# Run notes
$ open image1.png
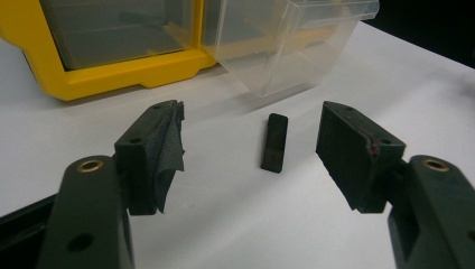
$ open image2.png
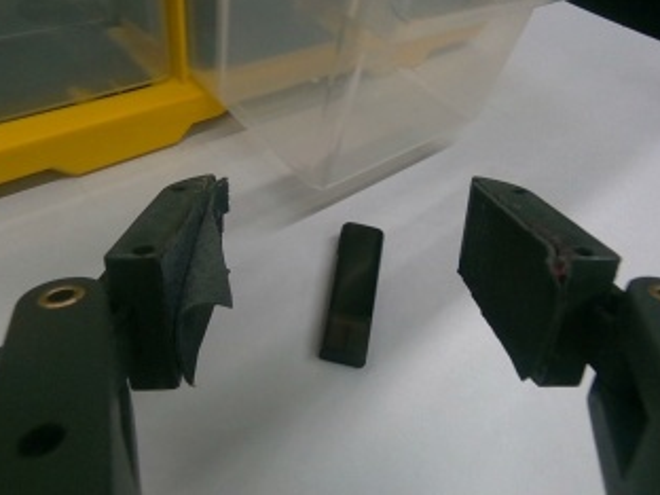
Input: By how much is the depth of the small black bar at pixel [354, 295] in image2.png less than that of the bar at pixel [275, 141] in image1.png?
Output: 1.2 inches
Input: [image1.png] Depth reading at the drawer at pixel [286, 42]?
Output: 7.0 inches
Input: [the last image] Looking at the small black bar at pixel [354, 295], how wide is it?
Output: 0.7 inches
